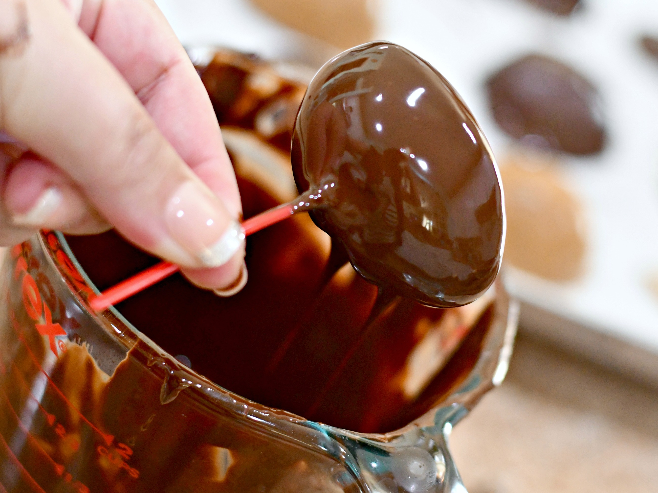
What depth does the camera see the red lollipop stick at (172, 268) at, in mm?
195
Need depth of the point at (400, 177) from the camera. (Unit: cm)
20
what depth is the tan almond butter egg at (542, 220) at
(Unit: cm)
40
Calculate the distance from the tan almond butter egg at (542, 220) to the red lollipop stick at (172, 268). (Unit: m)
0.23
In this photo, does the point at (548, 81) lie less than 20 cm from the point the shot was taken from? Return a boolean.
false
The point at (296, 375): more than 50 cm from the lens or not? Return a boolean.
false
